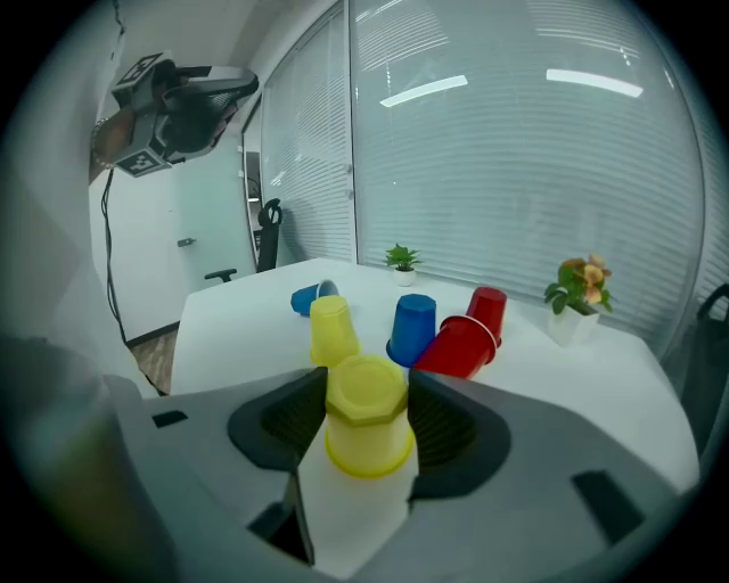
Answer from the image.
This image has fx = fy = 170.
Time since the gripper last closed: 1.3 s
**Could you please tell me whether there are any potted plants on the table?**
Yes, there are.

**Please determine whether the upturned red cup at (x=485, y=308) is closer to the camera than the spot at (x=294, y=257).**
yes

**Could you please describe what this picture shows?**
A gripper holds an object above a white table with colourful cups and two small potted plants, in a room with glass panels and blinds.

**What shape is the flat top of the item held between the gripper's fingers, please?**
Roughly octagonal

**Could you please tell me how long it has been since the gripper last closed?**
It has been 1.3 s since the gripper last closed.

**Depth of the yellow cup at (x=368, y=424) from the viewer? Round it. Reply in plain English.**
That's 3 in.

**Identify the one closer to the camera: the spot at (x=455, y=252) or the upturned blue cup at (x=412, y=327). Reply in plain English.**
Pretty sure it's the upturned blue cup at (x=412, y=327).

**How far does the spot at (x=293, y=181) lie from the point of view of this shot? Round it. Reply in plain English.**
34 in, roughly.

